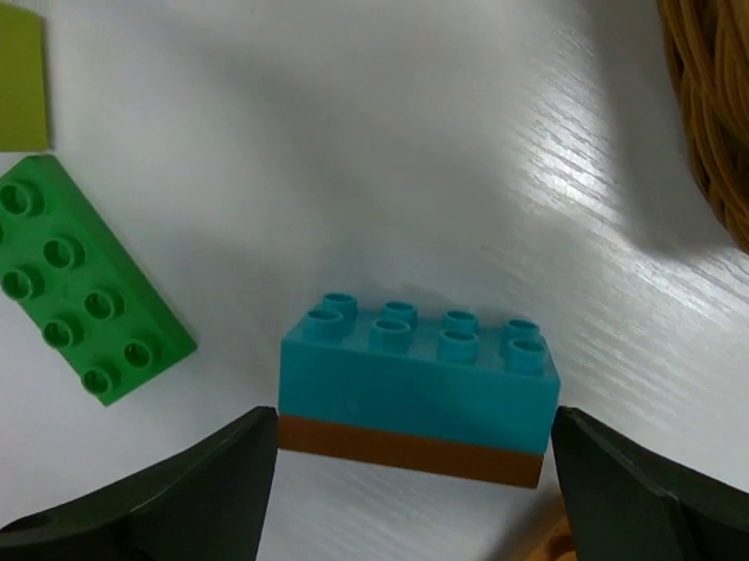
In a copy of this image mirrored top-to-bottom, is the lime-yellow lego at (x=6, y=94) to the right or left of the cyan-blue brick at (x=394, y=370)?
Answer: left
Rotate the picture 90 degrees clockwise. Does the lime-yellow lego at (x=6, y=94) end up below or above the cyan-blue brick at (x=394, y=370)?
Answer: above
